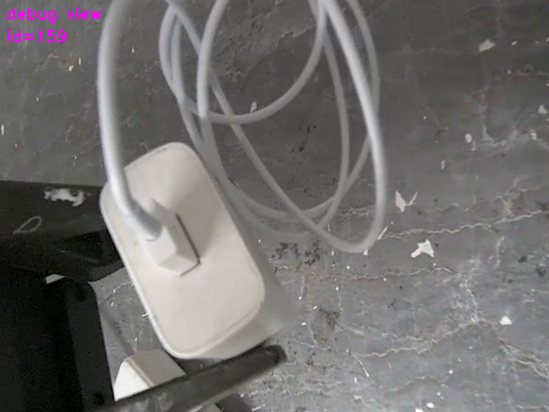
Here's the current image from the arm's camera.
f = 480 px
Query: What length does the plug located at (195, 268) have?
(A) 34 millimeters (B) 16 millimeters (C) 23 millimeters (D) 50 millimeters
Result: D
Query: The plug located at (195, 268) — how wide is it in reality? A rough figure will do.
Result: 28 millimeters
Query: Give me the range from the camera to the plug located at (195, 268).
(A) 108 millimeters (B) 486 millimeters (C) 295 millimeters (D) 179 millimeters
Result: A
